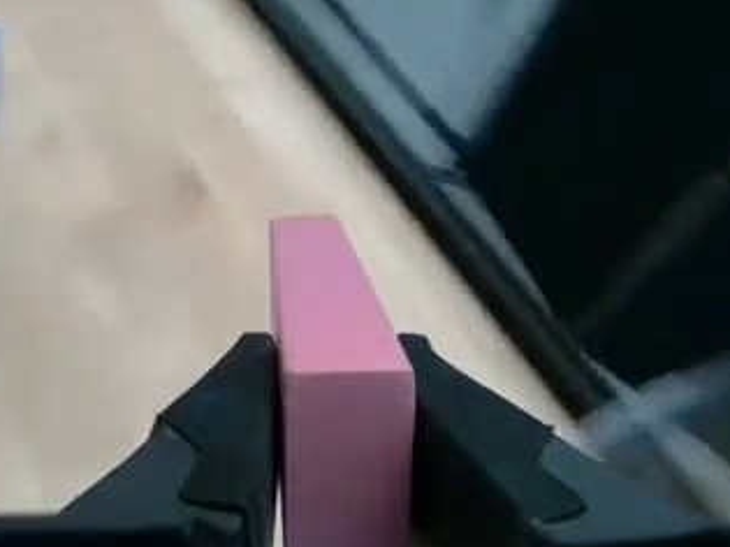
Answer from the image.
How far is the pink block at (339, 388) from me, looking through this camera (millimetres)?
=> The pink block at (339, 388) sits about 83 millimetres away.
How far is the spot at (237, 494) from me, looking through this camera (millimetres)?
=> The spot at (237, 494) sits about 61 millimetres away.
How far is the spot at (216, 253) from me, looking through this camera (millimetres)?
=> The spot at (216, 253) sits about 387 millimetres away.
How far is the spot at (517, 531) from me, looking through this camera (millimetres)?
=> The spot at (517, 531) sits about 65 millimetres away.
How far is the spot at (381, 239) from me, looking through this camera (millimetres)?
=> The spot at (381, 239) sits about 437 millimetres away.
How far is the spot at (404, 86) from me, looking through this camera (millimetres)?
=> The spot at (404, 86) sits about 2049 millimetres away.
